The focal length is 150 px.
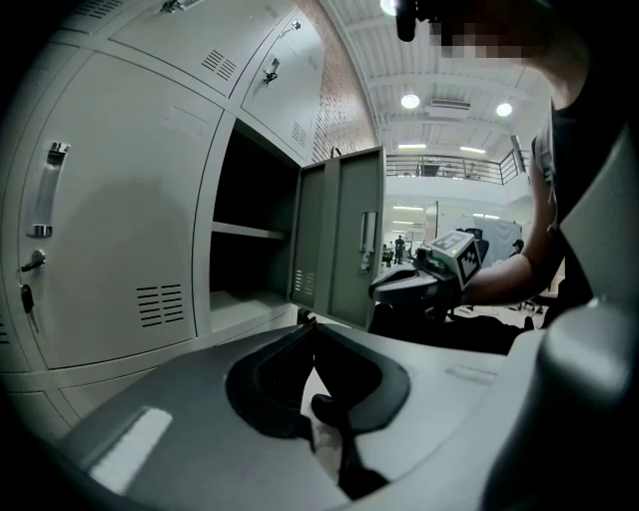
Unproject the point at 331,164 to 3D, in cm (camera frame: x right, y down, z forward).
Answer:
(3.2, -24.9, 37.6)

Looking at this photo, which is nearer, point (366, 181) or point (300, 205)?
point (366, 181)

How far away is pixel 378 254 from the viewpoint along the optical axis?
0.317 meters

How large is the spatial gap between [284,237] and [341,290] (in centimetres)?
25.4

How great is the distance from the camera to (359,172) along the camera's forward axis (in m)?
0.344

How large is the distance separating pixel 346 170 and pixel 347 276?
0.278m

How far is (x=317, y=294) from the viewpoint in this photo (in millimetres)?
416

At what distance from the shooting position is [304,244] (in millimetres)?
447

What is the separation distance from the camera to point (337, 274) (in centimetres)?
38.2

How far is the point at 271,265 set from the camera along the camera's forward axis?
22.05 inches

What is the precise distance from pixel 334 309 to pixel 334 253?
6.05 inches

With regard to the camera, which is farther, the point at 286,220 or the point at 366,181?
the point at 286,220

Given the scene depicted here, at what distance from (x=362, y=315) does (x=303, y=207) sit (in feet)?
1.154

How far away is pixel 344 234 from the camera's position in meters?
0.367

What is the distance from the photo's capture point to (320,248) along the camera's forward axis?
1.327 feet

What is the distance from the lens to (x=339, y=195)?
0.373m

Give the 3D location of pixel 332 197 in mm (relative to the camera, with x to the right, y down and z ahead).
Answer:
(33, -152, 379)

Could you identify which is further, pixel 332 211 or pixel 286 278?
pixel 286 278

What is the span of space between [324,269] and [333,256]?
4.3cm

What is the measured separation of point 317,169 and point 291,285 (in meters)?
0.373

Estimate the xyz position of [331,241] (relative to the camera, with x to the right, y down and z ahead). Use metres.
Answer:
(0.030, -0.036, 0.383)
